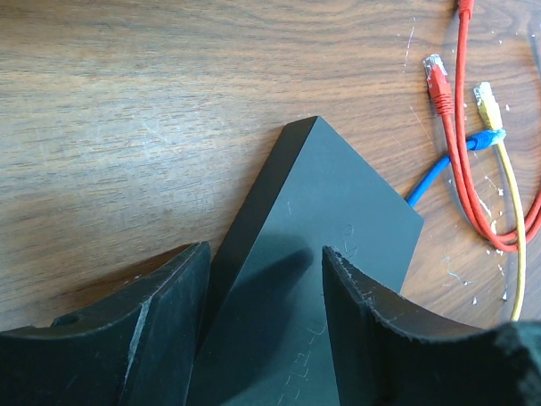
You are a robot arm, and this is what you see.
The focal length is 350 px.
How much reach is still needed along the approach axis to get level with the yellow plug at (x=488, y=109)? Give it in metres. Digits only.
0.165
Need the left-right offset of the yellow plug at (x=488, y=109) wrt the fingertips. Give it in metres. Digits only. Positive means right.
0.182
